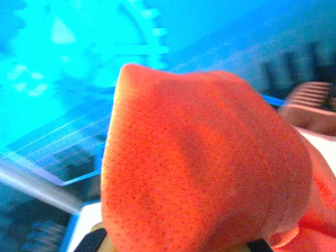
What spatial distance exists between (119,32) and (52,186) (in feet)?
2.402

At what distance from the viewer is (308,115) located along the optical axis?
401 millimetres

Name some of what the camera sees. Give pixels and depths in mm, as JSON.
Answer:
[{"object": "t-shirt", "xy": [205, 169], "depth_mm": 71}]

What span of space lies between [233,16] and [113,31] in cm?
22.4

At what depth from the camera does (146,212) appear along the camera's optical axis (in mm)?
61

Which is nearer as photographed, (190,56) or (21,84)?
(190,56)

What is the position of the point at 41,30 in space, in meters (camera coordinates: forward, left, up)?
(0.412, 0.251, 0.190)

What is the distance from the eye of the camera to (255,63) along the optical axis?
1.403 ft

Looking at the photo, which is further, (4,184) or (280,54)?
(4,184)

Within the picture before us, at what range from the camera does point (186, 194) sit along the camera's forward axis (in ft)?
0.212

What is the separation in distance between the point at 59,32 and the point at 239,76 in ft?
1.250

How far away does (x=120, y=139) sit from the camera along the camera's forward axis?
70 mm

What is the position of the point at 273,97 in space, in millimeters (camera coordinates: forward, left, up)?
(481, -247, 67)

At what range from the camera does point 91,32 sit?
408 mm

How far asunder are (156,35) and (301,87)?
1.080 feet

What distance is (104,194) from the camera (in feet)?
0.204

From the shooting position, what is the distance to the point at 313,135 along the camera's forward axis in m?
0.370
